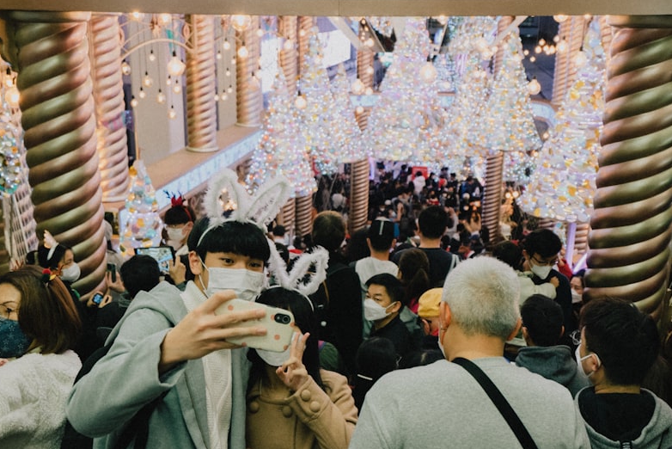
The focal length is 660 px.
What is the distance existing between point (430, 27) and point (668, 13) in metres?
13.9

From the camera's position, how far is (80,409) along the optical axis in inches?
52.1

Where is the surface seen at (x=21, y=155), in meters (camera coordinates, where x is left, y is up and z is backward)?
(2.06, 0.45, -4.27)

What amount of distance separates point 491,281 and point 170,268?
2.23m

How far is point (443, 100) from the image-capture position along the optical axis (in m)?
11.5

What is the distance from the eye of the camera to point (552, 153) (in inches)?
225

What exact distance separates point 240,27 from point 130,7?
10.9 ft

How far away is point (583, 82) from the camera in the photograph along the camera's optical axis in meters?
5.58

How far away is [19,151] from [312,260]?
309cm

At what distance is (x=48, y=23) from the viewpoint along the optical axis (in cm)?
332

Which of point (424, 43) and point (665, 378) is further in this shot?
point (424, 43)

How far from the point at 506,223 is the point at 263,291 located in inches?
467

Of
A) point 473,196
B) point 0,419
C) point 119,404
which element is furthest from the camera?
point 473,196

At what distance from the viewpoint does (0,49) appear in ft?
11.1

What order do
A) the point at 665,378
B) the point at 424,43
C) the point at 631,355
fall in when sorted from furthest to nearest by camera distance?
the point at 424,43, the point at 665,378, the point at 631,355

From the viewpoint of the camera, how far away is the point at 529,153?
505 inches

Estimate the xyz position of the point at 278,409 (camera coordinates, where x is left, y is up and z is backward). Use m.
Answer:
(0.14, -0.46, -1.63)

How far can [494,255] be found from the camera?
472 cm

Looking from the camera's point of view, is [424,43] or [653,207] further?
[424,43]

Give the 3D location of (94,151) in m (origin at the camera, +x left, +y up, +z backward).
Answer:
(1.34, 0.40, -3.63)

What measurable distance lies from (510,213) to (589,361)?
11944 millimetres

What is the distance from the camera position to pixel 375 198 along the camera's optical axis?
45.8 feet

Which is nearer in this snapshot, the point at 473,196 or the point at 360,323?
the point at 360,323
